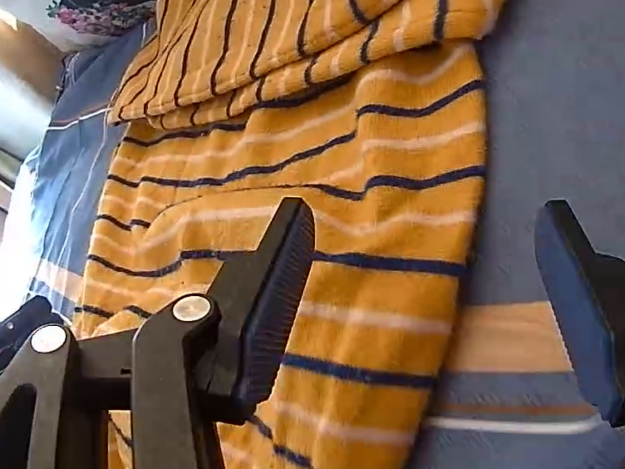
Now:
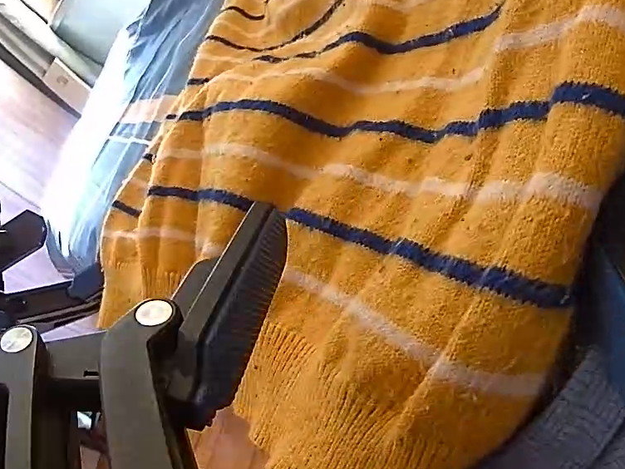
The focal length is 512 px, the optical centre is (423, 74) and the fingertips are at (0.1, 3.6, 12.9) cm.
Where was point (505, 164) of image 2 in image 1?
out of view
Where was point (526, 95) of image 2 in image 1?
[296, 449]
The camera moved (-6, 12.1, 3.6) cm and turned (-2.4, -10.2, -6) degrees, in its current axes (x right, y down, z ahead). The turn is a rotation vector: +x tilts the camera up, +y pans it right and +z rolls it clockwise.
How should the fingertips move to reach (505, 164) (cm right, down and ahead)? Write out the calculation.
Match in image 1: out of view, so can't triangulate
Depth by eye ≈ 12.1 cm
Right of the camera = (x - centre x) * depth / focal length = (505 - 423) * 12.1 / 512 = 1.9 cm
Down from the camera = (y - centre y) * depth / focal length = (164 - 74) * 12.1 / 512 = 2.1 cm
Offset = (right, down, depth) - fingertips = (1.9, 2.1, 12.1) - (0.1, 3.6, 12.9) = (1.8, -1.5, -0.8) cm
Between the fingers? maybe
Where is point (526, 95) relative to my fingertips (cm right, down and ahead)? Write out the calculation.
Match in image 1: (296, 449)
Lens distortion: too large to triangulate
Depth by eye ≈ 12.7 cm
Right of the camera = (x - centre x) * depth / focal length = (526 - 423) * 12.7 / 512 = 2.6 cm
Down from the camera = (y - centre y) * depth / focal length = (95 - 74) * 12.7 / 512 = 0.5 cm
Offset = (right, down, depth) - fingertips = (2.6, 0.5, 12.7) - (0.1, 3.6, 12.9) = (2.5, -3.1, -0.2) cm
Between the fingers? no
